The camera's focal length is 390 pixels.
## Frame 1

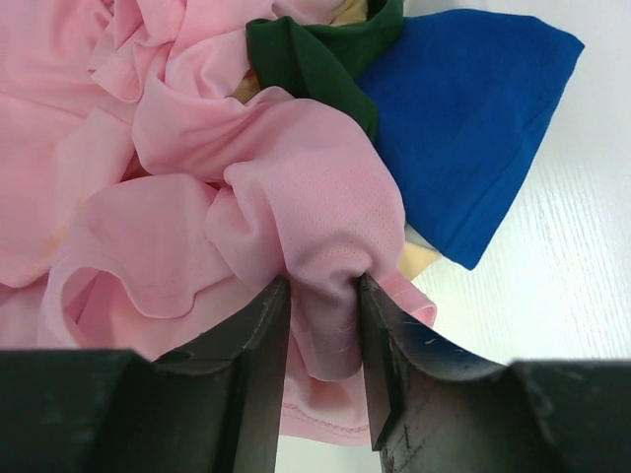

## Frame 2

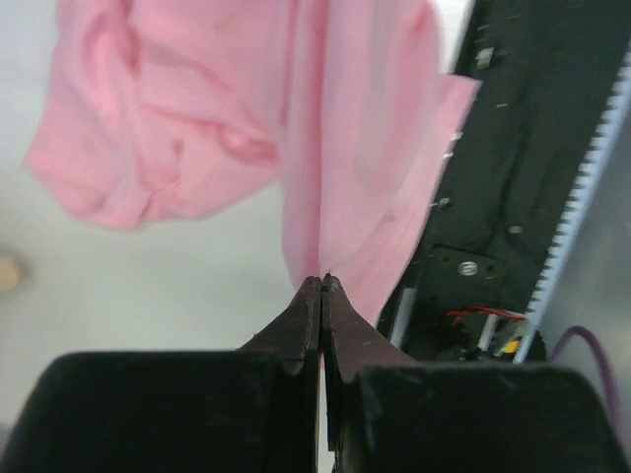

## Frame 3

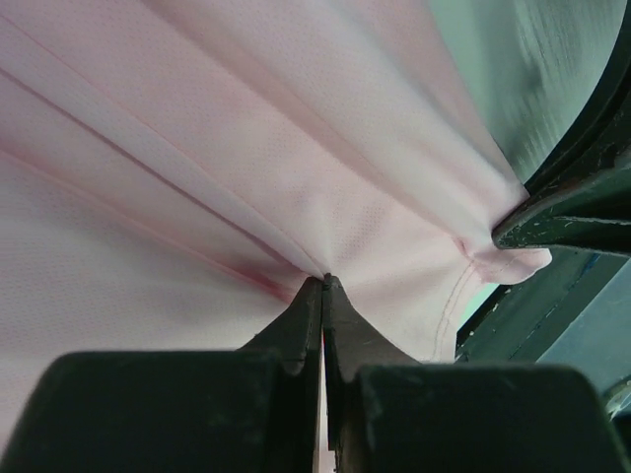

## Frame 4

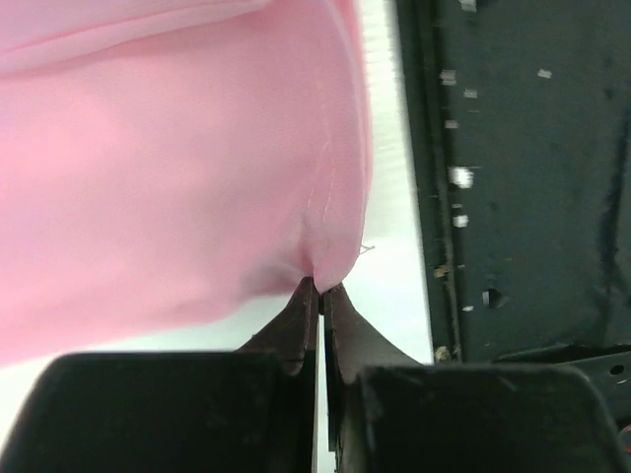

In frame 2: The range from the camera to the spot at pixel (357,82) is 30.0 centimeters.
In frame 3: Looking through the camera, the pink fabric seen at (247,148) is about 11.5 centimeters away.
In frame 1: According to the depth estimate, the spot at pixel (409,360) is 7.1 centimeters from the camera.
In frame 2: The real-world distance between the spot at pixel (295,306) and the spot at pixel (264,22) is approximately 28.7 centimeters.
